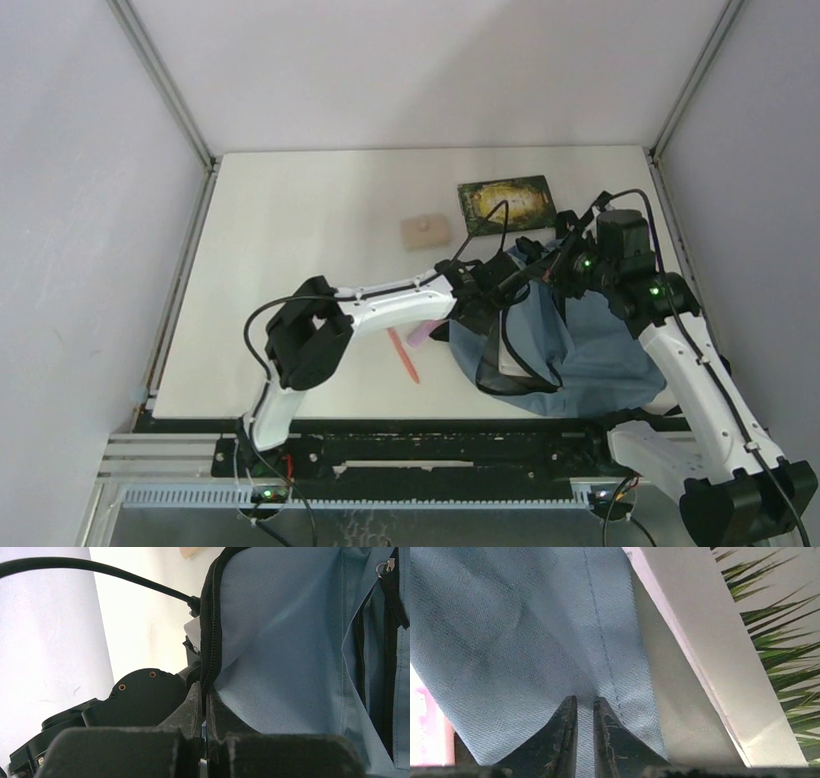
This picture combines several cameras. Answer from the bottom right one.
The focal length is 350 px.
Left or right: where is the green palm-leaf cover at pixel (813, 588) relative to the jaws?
right

